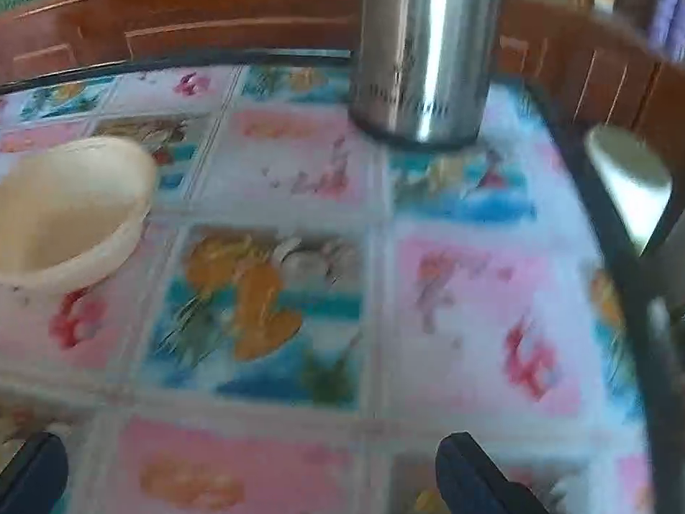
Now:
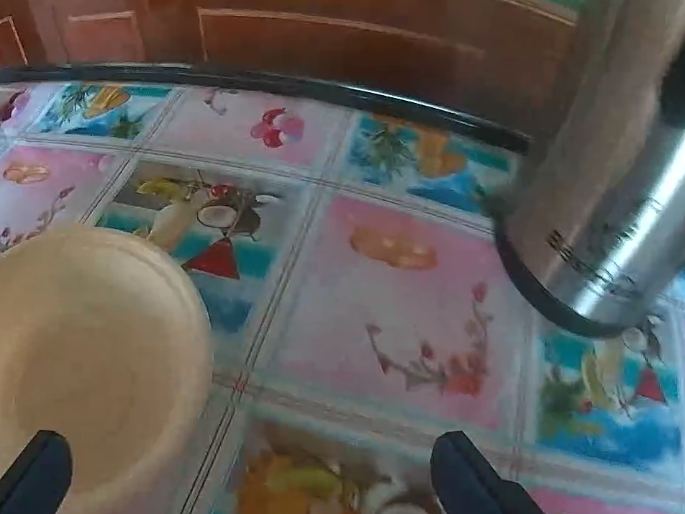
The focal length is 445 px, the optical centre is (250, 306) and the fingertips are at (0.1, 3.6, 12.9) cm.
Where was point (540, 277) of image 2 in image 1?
[384, 126]
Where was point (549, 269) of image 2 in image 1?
[389, 118]
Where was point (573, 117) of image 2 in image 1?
[368, 14]
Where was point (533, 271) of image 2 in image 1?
[378, 123]
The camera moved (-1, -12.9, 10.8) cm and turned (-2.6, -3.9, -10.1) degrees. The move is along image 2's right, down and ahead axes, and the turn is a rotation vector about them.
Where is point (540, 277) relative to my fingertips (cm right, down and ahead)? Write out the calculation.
Match in image 1: (384, 126)
Lens distortion: too large to triangulate
Depth by eye ~ 21.2 cm
Right of the camera ~ 16.3 cm
Down from the camera ~ -1.6 cm
Offset = (right, down, depth) - fingertips = (16.3, -1.6, 21.2) - (0.1, 3.6, 12.9) = (16.2, -5.2, 8.3) cm
Between the fingers? no
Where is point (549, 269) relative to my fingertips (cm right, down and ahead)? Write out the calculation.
Match in image 1: (389, 118)
Lens distortion: too large to triangulate
Depth by eye ~ 20.4 cm
Right of the camera ~ 16.4 cm
Down from the camera ~ -2.0 cm
Offset = (right, down, depth) - fingertips = (16.4, -2.0, 20.4) - (0.1, 3.6, 12.9) = (16.3, -5.6, 7.5) cm
Between the fingers? no
